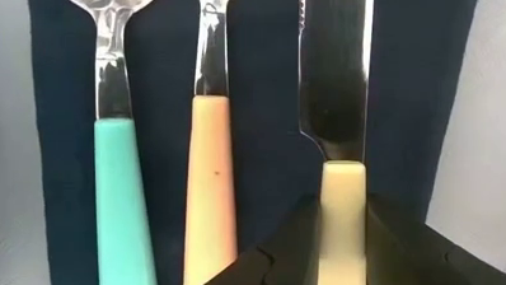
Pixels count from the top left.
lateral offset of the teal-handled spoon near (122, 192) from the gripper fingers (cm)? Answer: Probably 5.9 centimetres to the left.
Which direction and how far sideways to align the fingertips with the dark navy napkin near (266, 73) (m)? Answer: Estimate: 0.019 metres to the left.
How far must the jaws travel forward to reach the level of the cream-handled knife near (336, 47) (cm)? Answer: The cream-handled knife near (336, 47) is 1.0 centimetres ahead.
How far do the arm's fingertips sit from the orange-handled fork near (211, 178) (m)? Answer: About 0.035 metres from the orange-handled fork near (211, 178).
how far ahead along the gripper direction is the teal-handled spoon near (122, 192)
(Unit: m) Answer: Roughly 0.005 metres ahead of the tips.
